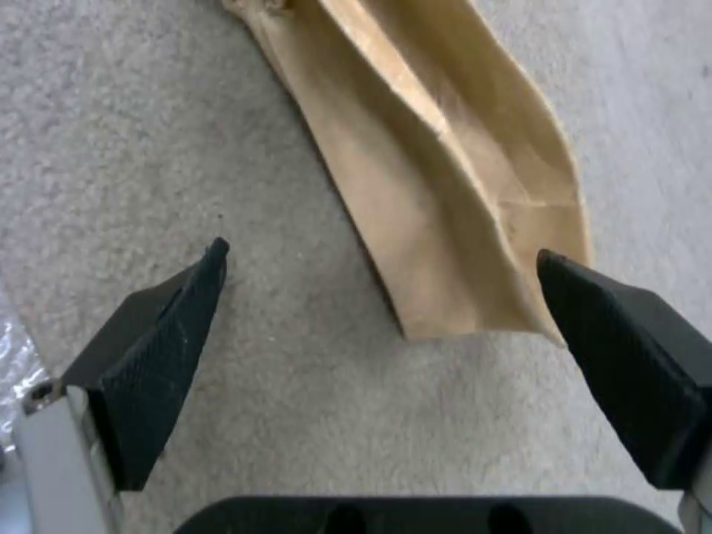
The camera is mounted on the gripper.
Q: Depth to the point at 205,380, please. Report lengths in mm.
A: The camera is 116 mm from the point at 205,380.
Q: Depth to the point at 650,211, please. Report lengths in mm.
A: The camera is 238 mm from the point at 650,211.
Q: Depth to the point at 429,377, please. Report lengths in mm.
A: The camera is 153 mm from the point at 429,377.
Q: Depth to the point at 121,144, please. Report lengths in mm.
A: The camera is 110 mm from the point at 121,144.
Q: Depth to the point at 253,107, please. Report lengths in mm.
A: The camera is 132 mm from the point at 253,107.
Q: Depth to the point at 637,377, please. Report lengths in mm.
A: The camera is 81 mm from the point at 637,377.
